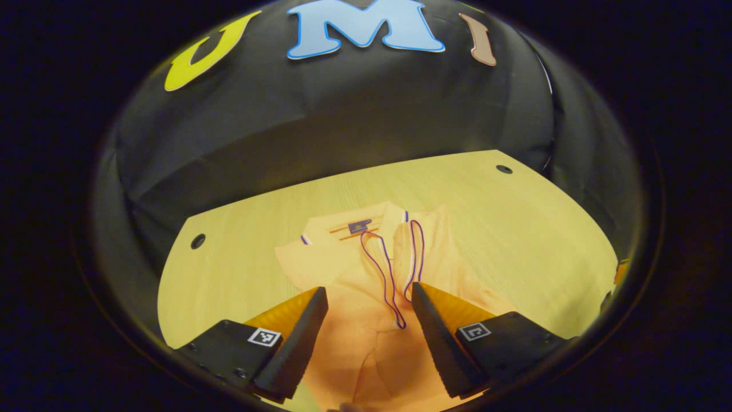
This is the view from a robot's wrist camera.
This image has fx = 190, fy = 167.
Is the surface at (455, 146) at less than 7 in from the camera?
no

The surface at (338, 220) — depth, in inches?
12.3 in from the camera.

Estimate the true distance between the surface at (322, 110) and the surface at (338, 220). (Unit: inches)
Straight line: 11.6 in.

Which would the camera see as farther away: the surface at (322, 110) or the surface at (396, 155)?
The surface at (396, 155) is further away.

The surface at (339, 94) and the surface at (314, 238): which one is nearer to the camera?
Pretty sure it's the surface at (314, 238).

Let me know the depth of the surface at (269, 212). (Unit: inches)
It's 14.3 in away.

